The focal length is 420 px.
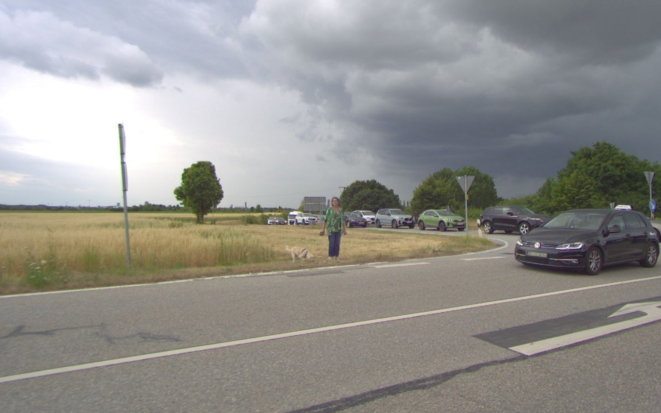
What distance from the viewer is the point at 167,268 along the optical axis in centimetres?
841

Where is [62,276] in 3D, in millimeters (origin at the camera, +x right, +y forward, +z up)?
(-4642, 7500, -1163)

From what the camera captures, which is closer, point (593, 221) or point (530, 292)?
point (530, 292)

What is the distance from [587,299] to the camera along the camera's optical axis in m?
6.40

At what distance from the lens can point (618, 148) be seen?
49.4m

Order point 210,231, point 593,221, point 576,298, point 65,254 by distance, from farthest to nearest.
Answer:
1. point 210,231
2. point 593,221
3. point 65,254
4. point 576,298

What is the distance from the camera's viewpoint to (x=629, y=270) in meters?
9.01

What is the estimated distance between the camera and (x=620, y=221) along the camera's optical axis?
10110mm

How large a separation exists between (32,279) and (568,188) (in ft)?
171

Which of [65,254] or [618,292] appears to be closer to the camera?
[618,292]

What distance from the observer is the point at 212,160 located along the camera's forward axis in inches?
2333

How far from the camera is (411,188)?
56167 millimetres

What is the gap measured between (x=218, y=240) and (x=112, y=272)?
372 centimetres

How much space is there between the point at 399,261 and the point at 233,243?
467cm

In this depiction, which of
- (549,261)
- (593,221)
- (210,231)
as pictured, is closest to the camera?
(549,261)

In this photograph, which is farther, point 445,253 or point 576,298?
point 445,253

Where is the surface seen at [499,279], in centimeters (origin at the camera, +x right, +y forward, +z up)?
(327, 794, -136)

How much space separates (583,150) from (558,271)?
50.4m

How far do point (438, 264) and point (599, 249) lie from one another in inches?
140

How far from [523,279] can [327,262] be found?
4247mm

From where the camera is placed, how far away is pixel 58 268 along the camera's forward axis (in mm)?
8515

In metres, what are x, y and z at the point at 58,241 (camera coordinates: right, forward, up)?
(-6.18, 9.84, -0.78)

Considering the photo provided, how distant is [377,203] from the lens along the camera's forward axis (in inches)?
2755
